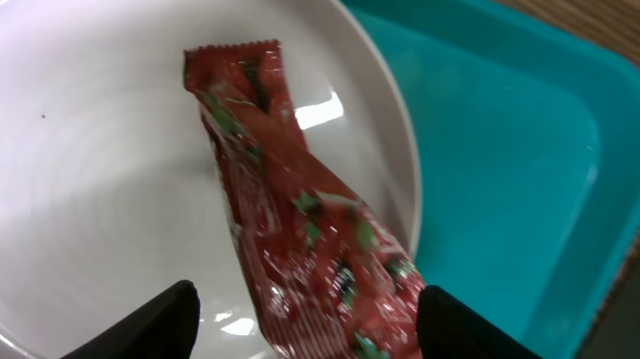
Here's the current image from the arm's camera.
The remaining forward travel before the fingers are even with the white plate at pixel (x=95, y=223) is 1.5 inches.
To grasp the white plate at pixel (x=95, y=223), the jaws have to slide left.
